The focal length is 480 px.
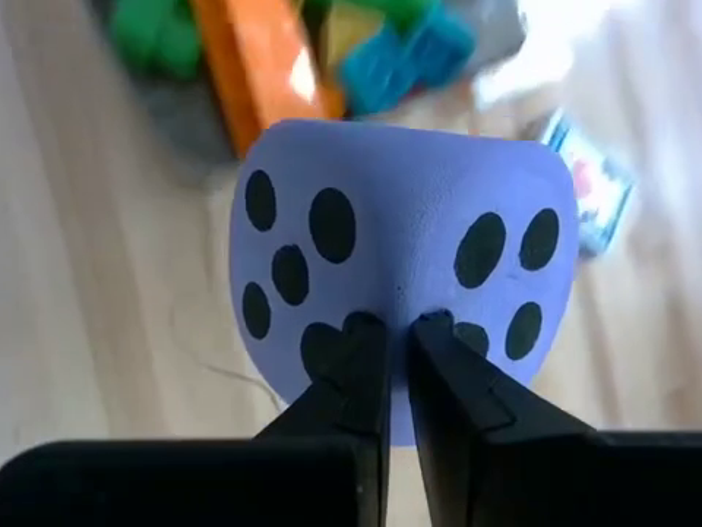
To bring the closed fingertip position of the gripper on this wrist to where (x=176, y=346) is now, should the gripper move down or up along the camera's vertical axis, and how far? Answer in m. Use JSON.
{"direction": "down", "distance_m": 0.026}

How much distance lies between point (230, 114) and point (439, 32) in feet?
0.385

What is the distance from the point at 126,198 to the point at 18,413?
0.115 meters

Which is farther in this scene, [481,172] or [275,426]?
[481,172]

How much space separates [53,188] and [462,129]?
0.251 metres

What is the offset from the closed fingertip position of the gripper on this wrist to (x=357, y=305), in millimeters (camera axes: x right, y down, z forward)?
(-11, -9, 0)

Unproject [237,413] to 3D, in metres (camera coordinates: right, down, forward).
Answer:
(-0.063, 0.084, 0.271)

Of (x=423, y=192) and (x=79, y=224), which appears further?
(x=79, y=224)

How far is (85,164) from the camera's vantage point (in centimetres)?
23.8

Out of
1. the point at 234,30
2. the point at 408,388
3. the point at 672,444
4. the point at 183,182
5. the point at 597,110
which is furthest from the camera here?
the point at 597,110

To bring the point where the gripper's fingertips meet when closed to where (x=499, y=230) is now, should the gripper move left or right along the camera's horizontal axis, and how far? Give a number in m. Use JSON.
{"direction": "right", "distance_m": 0.023}

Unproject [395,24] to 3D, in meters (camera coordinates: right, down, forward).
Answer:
(0.024, -0.127, 0.252)

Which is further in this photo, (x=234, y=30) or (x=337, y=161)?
(x=234, y=30)

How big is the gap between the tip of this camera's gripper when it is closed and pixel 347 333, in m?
0.014

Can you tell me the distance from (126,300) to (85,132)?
0.086 m

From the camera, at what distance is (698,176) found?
1.415 feet

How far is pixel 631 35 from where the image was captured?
402 mm

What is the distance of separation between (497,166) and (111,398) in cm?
22.6

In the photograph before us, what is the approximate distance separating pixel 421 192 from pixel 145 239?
0.617 feet

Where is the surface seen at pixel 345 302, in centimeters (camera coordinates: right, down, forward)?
(-0.1, 0.9, 11.2)

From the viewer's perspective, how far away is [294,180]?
0.123 meters

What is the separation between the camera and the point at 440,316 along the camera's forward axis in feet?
0.349

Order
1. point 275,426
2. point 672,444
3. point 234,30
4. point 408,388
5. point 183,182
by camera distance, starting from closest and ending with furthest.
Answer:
point 672,444 < point 275,426 < point 408,388 < point 234,30 < point 183,182

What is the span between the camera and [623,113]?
1.299 feet

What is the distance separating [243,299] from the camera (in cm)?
15.0

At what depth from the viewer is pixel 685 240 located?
1.385 feet

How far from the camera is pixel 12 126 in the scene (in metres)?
0.227
